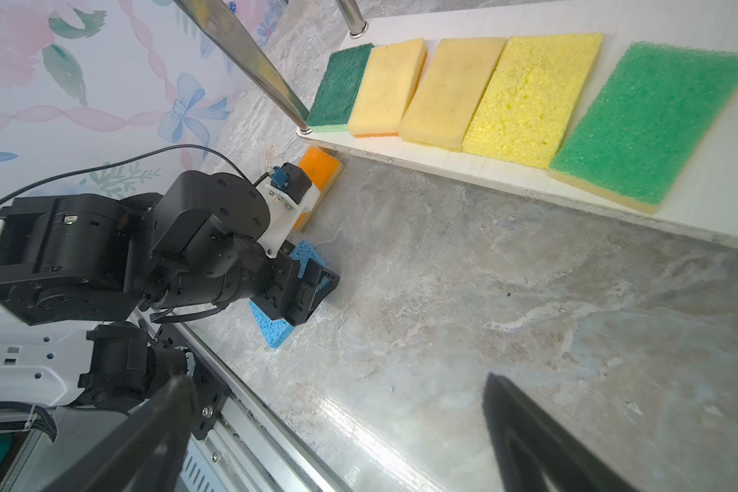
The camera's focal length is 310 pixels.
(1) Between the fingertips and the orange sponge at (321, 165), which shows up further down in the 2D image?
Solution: In the 2D image, the fingertips appear further down.
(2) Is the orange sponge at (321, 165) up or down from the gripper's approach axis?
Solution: It's down in the gripper's frame.
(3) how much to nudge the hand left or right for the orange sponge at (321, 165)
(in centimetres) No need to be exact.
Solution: 2 cm to the left.
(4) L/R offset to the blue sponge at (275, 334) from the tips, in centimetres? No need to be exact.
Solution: Probably 8 cm to the left.
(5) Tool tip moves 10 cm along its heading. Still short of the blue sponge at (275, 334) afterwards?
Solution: yes
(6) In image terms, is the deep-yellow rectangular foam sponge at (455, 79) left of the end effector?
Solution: no
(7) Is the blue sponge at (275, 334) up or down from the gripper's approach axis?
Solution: Go down.
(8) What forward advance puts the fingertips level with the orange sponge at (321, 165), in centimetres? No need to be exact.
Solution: 39 cm in the pointing direction.
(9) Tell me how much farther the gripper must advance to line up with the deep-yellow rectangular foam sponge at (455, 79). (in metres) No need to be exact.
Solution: About 0.28 m along the axis.
